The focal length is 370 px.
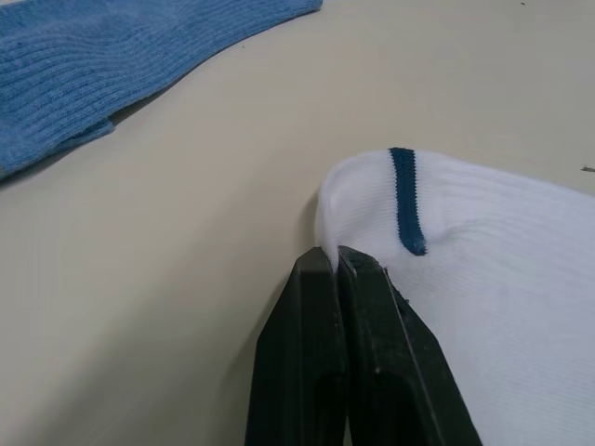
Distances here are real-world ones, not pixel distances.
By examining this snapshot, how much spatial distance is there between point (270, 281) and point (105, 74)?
93 mm

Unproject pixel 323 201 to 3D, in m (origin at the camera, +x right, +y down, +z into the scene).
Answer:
(0.008, -0.006, 0.108)

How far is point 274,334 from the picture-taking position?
0.216ft

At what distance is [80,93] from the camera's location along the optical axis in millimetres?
119

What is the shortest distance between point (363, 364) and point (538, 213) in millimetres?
94

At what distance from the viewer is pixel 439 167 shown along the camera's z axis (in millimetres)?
118

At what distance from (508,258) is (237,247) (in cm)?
8.1

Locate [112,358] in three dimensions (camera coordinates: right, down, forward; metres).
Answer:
(-0.045, 0.033, 0.089)

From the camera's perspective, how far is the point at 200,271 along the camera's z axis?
0.103m

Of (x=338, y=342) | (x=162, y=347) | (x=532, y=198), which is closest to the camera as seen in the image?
(x=338, y=342)

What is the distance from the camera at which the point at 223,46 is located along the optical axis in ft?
0.532

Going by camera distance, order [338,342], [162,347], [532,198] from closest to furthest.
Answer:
[338,342] < [162,347] < [532,198]

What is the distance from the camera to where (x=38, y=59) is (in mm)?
116

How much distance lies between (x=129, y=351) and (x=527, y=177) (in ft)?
0.433

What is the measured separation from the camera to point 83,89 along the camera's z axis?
0.120 m

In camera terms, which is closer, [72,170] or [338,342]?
[338,342]

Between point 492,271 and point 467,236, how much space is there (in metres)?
0.012

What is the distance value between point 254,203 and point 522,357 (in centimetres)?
8.6

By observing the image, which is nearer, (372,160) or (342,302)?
(342,302)

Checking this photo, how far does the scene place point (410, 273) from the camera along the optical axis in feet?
0.335

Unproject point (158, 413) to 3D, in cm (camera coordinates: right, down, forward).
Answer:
(-3.2, 4.4, 8.3)

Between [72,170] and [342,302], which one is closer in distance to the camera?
[342,302]

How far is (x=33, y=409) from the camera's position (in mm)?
82
